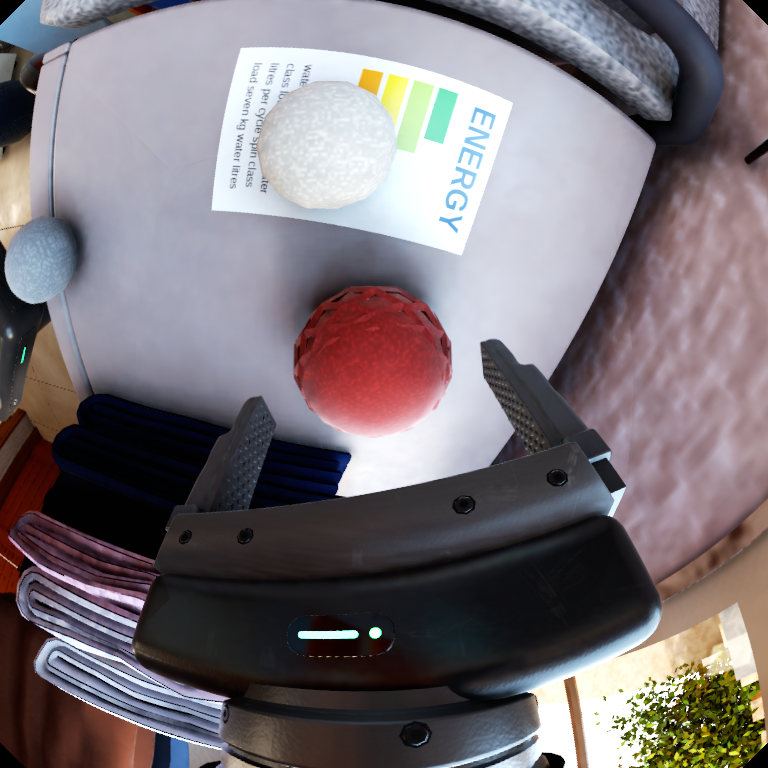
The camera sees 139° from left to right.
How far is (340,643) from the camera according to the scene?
0.039 m

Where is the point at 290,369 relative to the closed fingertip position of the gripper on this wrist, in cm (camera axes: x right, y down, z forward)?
(-6.0, -1.1, 6.5)

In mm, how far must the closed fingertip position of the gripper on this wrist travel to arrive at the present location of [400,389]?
17

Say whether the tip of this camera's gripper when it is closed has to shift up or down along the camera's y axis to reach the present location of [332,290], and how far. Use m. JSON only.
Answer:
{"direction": "up", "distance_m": 0.058}

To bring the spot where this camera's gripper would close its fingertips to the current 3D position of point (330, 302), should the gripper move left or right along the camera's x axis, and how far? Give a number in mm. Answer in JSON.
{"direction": "left", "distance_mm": 20}

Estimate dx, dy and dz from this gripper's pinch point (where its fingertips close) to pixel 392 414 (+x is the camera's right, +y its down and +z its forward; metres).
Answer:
(0.011, 0.014, 0.000)

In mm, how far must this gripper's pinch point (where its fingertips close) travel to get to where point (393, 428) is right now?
27

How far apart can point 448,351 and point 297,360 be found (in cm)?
8.0

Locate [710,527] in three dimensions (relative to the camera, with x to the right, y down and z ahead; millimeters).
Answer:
(189, 83, 99)

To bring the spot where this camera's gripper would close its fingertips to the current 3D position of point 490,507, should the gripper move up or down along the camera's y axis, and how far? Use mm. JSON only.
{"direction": "down", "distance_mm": 24}

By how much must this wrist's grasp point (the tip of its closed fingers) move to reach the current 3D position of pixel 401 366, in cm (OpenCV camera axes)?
(1.4, -0.9, -1.4)

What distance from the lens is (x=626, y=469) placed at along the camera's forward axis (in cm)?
17.8

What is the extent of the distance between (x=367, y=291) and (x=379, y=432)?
0.073 meters

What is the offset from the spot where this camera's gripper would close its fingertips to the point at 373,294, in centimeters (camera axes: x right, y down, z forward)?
(0.1, -4.4, -0.6)

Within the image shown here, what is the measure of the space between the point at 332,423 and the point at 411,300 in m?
0.076

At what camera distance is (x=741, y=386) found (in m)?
0.096

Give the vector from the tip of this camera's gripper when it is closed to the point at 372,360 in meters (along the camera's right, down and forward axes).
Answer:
(0.001, -0.011, -0.017)

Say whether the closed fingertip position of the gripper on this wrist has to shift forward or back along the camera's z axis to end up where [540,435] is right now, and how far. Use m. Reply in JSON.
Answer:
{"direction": "back", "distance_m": 0.067}

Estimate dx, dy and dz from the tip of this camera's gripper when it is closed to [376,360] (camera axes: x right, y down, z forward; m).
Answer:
(0.003, -0.011, -0.017)

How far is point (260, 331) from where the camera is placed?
0.199 meters
